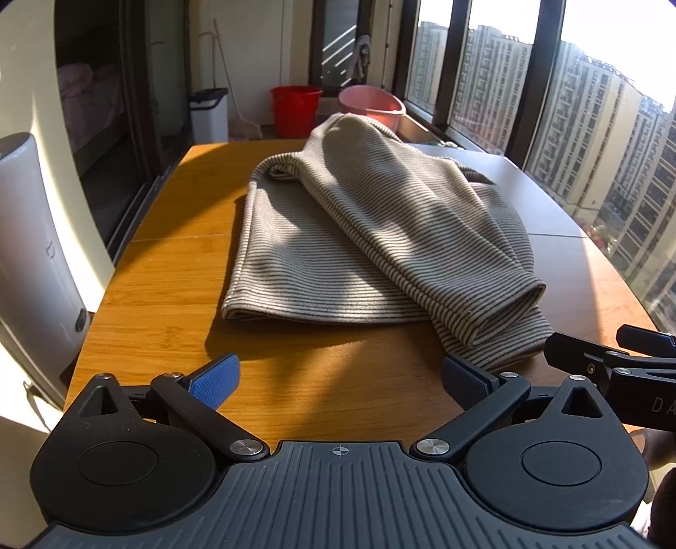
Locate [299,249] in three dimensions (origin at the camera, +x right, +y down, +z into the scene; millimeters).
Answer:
(-35, -27, 286)

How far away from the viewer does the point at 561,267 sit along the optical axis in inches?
12.41

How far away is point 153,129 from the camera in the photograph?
1219mm

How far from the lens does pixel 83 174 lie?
4.497 feet

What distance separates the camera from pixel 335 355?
0.204m

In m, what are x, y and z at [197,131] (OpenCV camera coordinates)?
(-0.848, -0.892, 1.626)

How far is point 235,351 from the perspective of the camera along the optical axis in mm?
203

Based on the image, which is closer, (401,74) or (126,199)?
(126,199)

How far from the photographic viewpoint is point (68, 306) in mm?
246

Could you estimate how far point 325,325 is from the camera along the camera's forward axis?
224 mm

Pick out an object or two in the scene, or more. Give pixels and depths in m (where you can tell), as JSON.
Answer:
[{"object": "grey-and-cream striped knit garment", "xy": [372, 236], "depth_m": 0.278}, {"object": "honey-coloured wooden table", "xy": [168, 304], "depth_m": 0.234}, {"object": "tall white cylindrical appliance", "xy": [30, 253]}]

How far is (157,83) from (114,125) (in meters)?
0.441

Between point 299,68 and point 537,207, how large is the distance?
217.7 cm

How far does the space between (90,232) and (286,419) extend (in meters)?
0.784

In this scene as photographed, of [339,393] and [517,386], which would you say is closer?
[517,386]

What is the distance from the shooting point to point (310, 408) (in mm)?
175

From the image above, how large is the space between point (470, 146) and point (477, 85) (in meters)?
0.352

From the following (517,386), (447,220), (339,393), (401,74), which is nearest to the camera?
(517,386)
